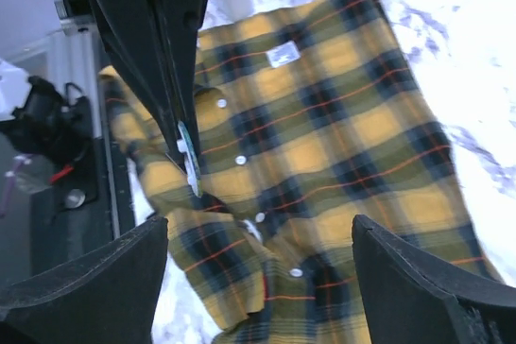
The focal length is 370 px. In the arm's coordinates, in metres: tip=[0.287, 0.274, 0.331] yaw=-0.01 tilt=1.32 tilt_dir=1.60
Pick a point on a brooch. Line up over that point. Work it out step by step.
Brooch: at (187, 152)
Spot straight below the gripper: (310, 302)
Gap right in the image ≈ -0.043 m
Gap up in the image ≈ 0.050 m
Image right, in the arm's axes = (cos(yaw), sin(yaw)) = (cos(-0.01), sin(-0.01)) = (1.000, -0.010)
Image up, in the arm's axes = (-sin(yaw), cos(yaw)) = (0.010, 1.000)
Move = gap right * image right + gap up * image up = -0.043 * (1.000, -0.010) + 0.050 * (0.010, 1.000) = (-0.042, 0.050) m
Target = tip + move = (0.287, 0.274) + (-0.042, 0.050) = (0.245, 0.324) m
Distance to move = sqrt((-0.042)^2 + 0.050^2) = 0.065 m
Lined up already (within 0.02 m)? 0.065 >= 0.02, so no
